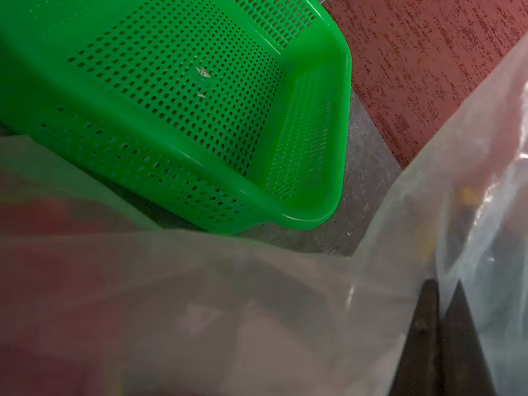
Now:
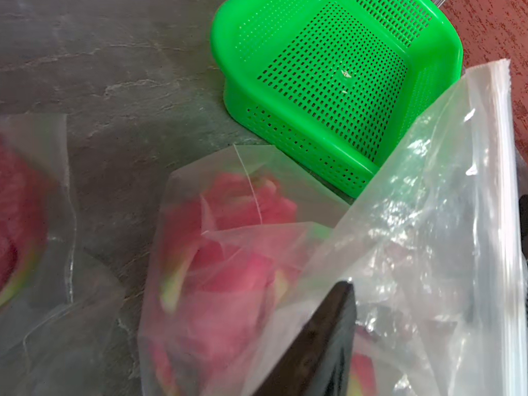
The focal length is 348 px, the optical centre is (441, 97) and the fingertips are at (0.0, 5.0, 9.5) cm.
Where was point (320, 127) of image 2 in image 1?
[173, 136]
